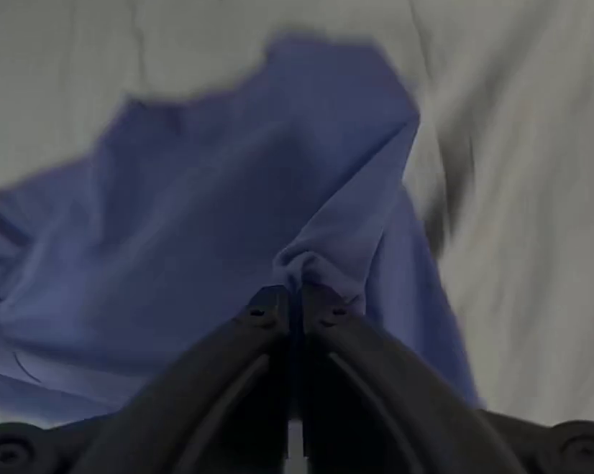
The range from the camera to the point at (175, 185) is 23.3 cm.
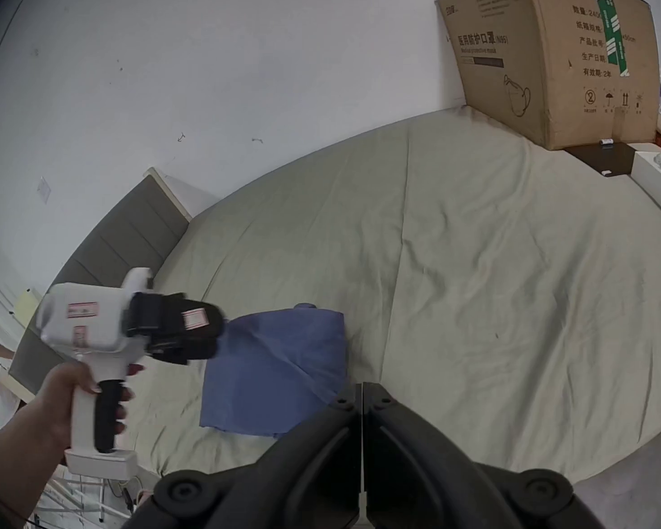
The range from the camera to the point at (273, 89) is 91.3 cm.
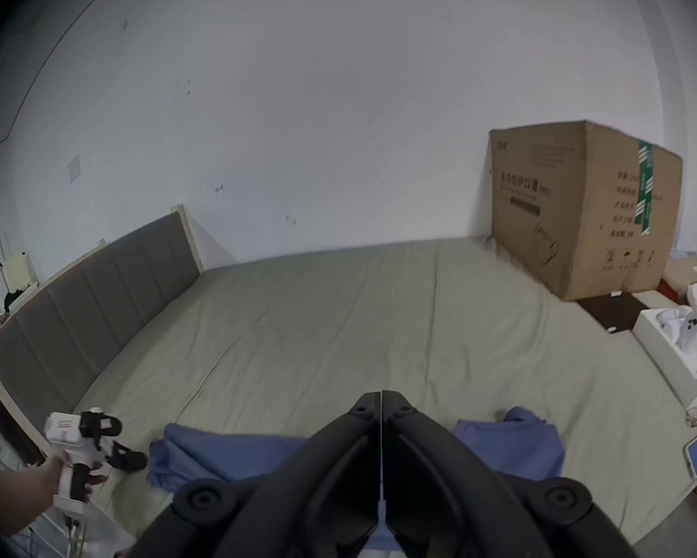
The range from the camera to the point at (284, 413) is 41.7 cm.
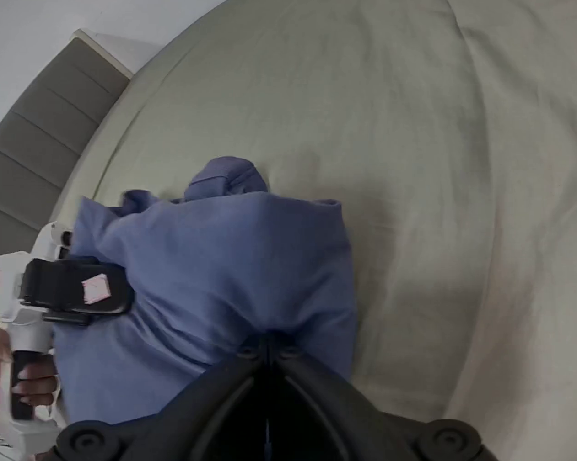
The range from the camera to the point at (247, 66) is 24.2 cm.
